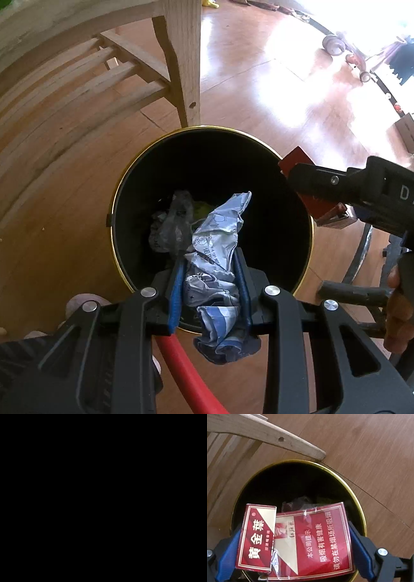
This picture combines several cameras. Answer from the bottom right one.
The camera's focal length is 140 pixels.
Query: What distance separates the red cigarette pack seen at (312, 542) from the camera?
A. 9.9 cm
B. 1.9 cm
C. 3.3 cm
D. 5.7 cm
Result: A
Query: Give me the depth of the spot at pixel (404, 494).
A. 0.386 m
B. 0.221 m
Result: A
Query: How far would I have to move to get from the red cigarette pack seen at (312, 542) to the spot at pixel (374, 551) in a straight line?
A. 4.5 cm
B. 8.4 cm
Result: A
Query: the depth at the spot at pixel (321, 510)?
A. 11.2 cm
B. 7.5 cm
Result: A
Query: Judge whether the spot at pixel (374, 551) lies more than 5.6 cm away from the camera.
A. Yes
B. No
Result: A
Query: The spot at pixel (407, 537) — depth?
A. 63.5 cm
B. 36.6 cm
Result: B
